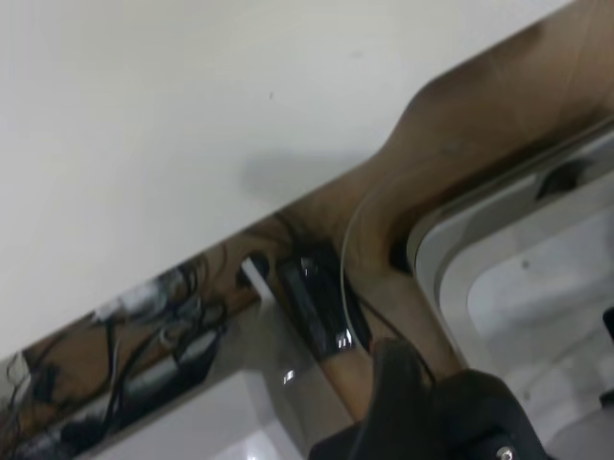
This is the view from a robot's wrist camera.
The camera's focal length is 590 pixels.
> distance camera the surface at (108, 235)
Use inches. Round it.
Roughly 15 in.
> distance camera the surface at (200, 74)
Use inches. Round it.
Roughly 14 in.
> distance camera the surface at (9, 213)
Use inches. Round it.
Roughly 15 in.
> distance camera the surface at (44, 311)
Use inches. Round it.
Roughly 16 in.
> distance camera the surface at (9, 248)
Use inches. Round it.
Roughly 15 in.
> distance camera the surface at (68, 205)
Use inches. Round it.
Roughly 15 in.
